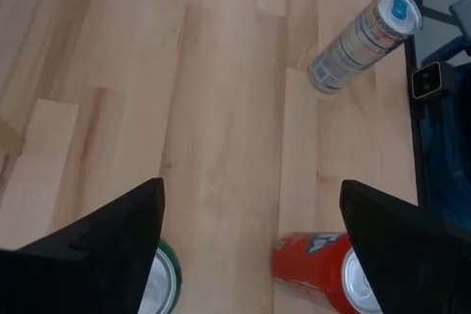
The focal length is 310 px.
Q1. Compute the depth of the blue-and-silver can at pixel [388, 21] in camera coordinates.
A1. 29.6 centimeters

Q2. Compute the depth of the red can at pixel [317, 266] in camera coordinates.
A2. 25.2 centimeters

Q3. Report the longest visible dimension of the blue-and-silver can at pixel [388, 21].
A3. 13.8 centimeters

Q4. To grasp the blue-and-silver can at pixel [388, 21], what opening width is needed?
A4. 4.9 centimeters

